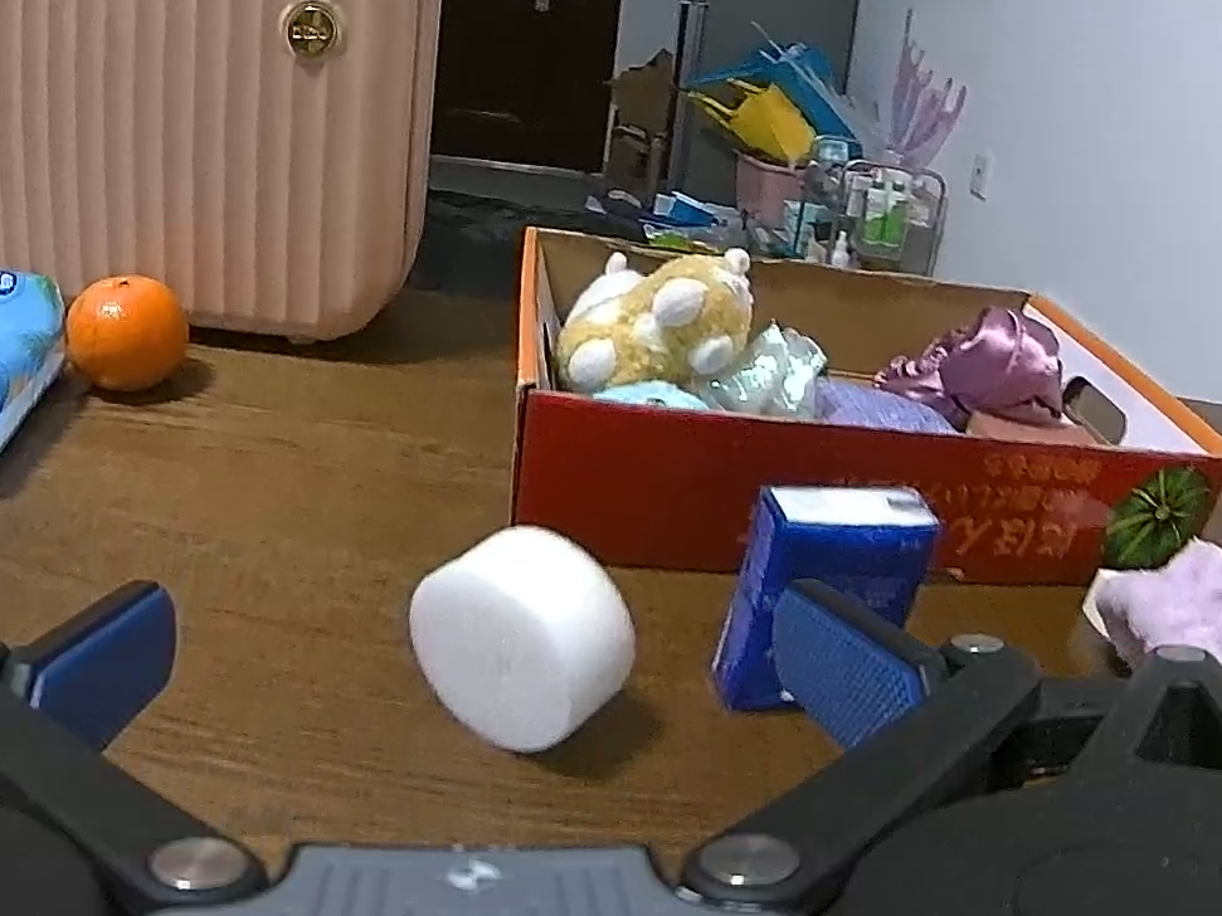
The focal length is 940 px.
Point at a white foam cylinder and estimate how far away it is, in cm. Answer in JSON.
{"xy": [524, 636], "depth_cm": 23.8}
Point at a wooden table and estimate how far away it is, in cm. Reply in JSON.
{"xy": [257, 501], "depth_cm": 37.4}
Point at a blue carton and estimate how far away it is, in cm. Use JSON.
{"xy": [840, 542], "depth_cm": 25.1}
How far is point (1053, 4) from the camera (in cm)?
137.7
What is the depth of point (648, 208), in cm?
318.8
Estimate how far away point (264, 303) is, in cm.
49.8
